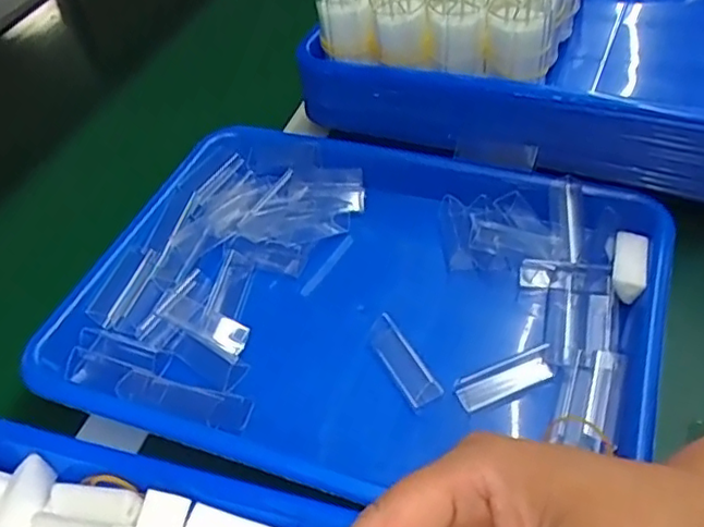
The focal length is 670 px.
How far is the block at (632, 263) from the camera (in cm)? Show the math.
Opposite edges: (632, 232), (628, 304)
True size: about 4.4 cm
Apparent size = sqrt((632 - 628)^2 + (304 - 232)^2) = 72 px
Depth = focal length * true size / apparent size = 670 * 4.4 / 72 = 40.9 cm
